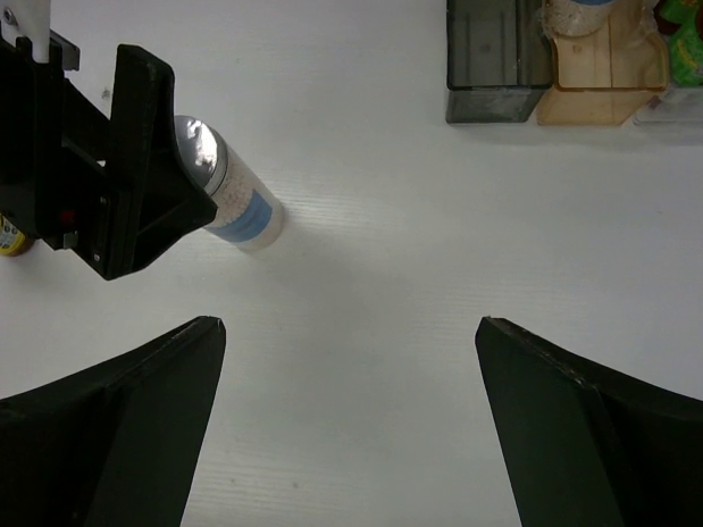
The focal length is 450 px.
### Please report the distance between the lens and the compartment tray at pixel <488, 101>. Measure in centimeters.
36.4 centimeters

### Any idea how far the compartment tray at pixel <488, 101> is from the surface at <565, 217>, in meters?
0.118 meters

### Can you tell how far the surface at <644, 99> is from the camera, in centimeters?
34.6 centimeters

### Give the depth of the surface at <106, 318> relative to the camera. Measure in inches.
16.2 inches

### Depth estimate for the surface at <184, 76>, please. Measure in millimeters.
448 millimeters

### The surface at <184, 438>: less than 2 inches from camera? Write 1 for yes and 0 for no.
0

